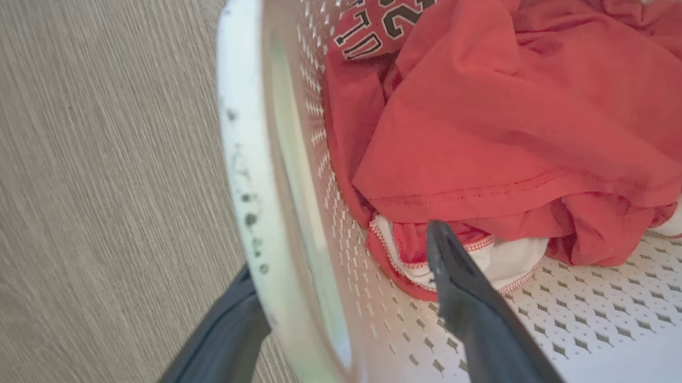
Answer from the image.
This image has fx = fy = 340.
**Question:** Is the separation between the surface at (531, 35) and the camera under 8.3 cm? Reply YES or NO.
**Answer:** NO

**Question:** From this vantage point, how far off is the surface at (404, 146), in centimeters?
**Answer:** 17.3

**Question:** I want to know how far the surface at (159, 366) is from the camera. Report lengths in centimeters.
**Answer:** 26.8

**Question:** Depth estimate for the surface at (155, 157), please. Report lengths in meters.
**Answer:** 0.233

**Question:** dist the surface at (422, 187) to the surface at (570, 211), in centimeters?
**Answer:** 8.7

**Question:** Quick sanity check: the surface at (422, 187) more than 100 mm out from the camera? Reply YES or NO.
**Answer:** YES

